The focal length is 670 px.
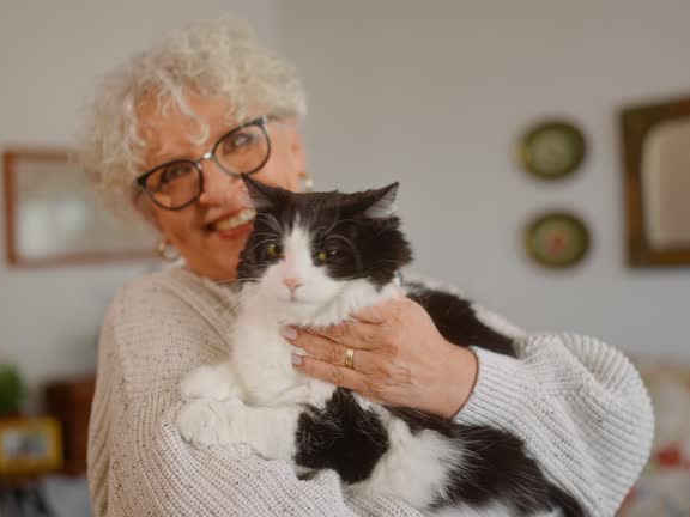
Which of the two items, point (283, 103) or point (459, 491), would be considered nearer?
point (459, 491)

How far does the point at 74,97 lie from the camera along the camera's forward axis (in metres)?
3.94

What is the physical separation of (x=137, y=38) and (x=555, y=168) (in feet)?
8.77

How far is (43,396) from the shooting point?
12.6 feet

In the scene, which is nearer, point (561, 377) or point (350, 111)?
point (561, 377)

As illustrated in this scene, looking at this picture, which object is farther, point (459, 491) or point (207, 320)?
point (207, 320)

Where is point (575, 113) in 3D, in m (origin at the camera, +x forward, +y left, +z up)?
(3.57, -1.22, 0.77)

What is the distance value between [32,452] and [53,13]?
2.45 meters

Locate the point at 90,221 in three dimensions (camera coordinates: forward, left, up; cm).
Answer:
(406, 155, 22)

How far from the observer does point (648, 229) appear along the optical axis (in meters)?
3.33

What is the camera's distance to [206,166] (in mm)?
1331

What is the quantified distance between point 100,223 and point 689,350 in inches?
131

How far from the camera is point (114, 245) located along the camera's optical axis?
4184mm

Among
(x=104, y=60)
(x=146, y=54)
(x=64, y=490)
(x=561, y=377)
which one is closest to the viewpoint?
(x=561, y=377)

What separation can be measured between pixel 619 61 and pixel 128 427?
316cm

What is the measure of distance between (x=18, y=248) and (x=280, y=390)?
3.25 metres

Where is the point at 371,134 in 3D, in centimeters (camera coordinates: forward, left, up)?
(441, -18, 81)

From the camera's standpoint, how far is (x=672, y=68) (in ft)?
10.5

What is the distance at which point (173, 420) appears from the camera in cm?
97

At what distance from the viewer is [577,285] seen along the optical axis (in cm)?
360

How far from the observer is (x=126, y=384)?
1097mm

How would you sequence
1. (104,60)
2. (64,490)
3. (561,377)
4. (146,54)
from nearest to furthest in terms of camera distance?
(561,377)
(146,54)
(64,490)
(104,60)

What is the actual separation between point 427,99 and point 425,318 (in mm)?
3317
